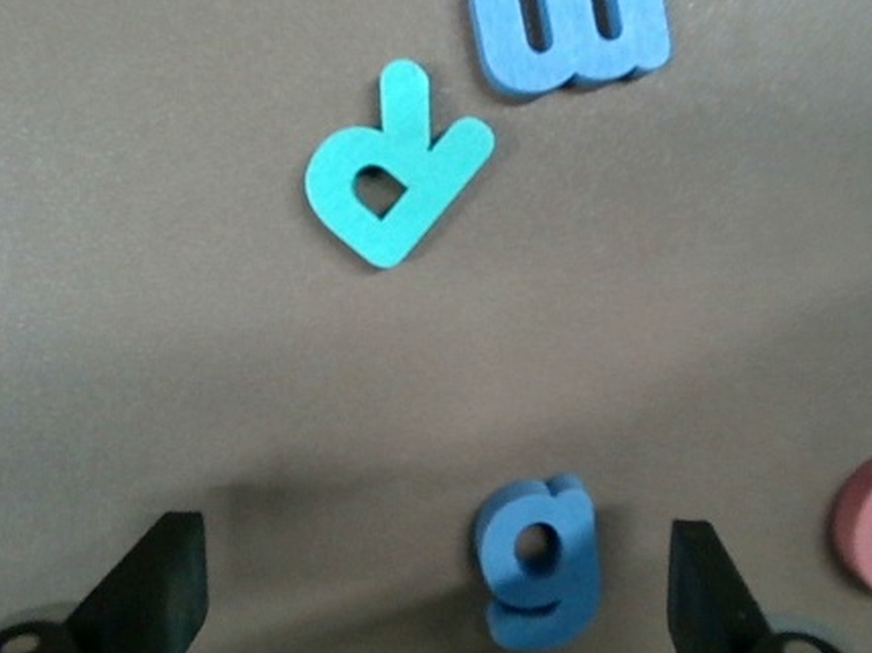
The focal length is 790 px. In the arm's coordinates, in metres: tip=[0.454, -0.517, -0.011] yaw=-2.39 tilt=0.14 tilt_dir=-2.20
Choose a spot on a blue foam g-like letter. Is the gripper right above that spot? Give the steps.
Blue foam g-like letter: at (547, 597)
Spot straight below the gripper: (438, 557)
Offset right in the picture: about 0.021 m
Offset up in the picture: about -0.005 m
Picture right, in the arm's axes = (cos(yaw), sin(yaw)) = (cos(-2.39), sin(-2.39)) = (-0.731, -0.683)
Picture up, in the arm's axes = (-sin(yaw), cos(yaw)) = (0.683, -0.731)
Move = offset right * picture right + offset up * picture up = 0.021 * (-0.731, -0.683) + (-0.005) * (0.683, -0.731) = (-0.019, -0.011) m
Goal = tip + move = (0.454, -0.517) + (-0.019, -0.011) = (0.435, -0.528) m
Distance to move = sqrt((-0.019)^2 + (-0.011)^2) = 0.022 m
Lined up (within 0.02 m)? 0.022 >= 0.02, so no
